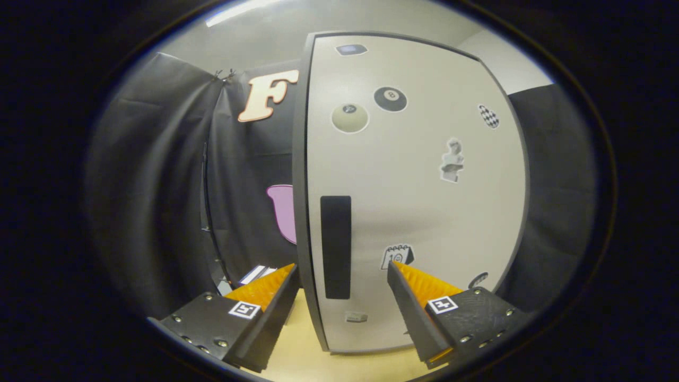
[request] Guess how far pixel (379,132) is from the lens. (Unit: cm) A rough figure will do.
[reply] About 18 cm
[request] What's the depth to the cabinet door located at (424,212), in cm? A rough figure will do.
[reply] About 18 cm
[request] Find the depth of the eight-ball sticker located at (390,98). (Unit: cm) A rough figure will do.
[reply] About 17 cm
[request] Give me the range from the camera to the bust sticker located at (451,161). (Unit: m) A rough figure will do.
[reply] About 0.17 m
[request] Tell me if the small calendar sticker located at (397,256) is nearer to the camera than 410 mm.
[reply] Yes
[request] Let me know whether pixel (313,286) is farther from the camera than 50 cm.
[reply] No
